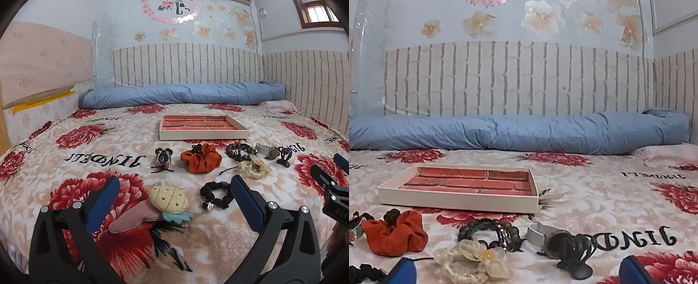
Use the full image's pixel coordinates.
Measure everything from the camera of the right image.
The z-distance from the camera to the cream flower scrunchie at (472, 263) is 24.7 centimeters.
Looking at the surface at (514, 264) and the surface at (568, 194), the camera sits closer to the surface at (514, 264).
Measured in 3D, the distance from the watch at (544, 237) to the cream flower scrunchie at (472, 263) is 11.0 centimeters.
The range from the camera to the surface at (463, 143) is 109.5 centimeters.
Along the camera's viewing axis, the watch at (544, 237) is 31.4 centimeters out.
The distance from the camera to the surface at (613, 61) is 151.4 centimeters.
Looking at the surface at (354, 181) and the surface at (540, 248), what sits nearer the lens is the surface at (540, 248).
